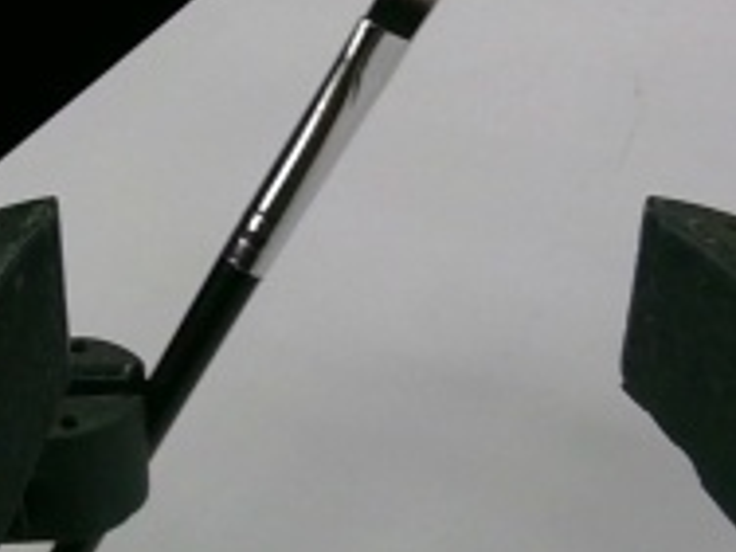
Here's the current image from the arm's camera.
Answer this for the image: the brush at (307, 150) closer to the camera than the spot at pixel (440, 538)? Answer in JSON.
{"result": true}
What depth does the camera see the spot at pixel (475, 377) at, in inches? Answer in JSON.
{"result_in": 11.1}
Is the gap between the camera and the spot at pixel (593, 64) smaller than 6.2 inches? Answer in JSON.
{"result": false}
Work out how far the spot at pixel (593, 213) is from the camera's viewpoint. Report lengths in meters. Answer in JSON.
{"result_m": 0.317}
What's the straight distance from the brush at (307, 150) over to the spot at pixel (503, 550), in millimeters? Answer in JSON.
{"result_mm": 158}
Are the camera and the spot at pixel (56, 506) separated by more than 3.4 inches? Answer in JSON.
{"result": true}
